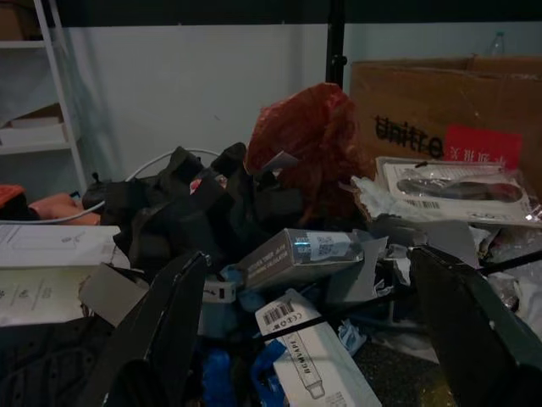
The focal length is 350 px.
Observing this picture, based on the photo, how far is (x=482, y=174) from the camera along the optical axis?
1.197 feet

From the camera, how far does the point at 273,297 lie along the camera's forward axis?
0.261 m

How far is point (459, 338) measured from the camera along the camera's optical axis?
0.264 ft

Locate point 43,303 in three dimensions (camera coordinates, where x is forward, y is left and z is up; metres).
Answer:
(0.234, 0.162, -0.072)

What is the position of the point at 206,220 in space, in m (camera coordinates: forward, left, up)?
(0.220, 0.046, -0.013)

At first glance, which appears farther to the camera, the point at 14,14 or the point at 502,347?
the point at 14,14

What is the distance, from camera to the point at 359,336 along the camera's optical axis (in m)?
0.250

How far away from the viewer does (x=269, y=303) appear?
9.46 inches

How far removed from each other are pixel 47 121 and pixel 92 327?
1263mm

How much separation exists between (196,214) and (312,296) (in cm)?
11.1

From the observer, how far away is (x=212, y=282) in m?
0.191

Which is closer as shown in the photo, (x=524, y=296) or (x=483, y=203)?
(x=524, y=296)

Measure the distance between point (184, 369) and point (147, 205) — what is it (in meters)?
0.172

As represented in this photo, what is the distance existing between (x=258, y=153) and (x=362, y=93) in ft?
1.258

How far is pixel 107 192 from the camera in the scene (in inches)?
9.24

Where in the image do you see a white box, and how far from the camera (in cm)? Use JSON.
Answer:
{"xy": [314, 364], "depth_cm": 20.2}

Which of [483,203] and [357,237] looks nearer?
[357,237]

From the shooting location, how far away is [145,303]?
0.079 m

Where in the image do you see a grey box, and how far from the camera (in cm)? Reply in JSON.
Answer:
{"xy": [296, 255], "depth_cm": 21.3}
